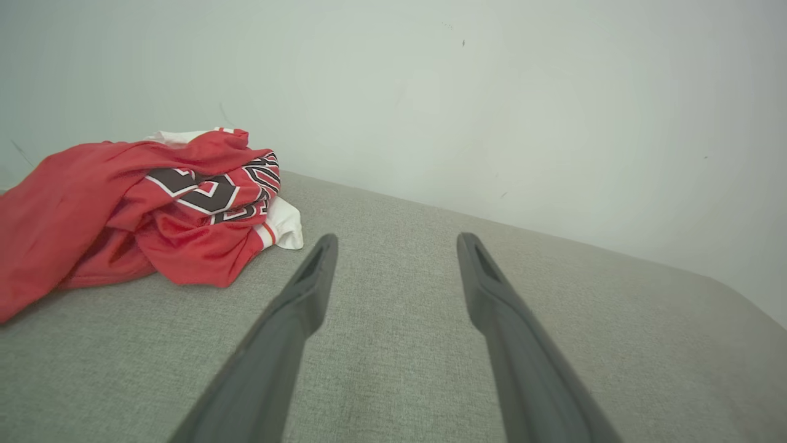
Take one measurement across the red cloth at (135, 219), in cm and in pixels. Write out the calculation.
Actual span ≈ 10.5 cm
Endpoints: (123, 142), (144, 275)
Span in the image = √((144 - 123)² + (275 - 142)²) = 135 px
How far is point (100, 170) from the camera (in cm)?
20.2
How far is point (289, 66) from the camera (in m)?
0.52
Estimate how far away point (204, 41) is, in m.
0.50
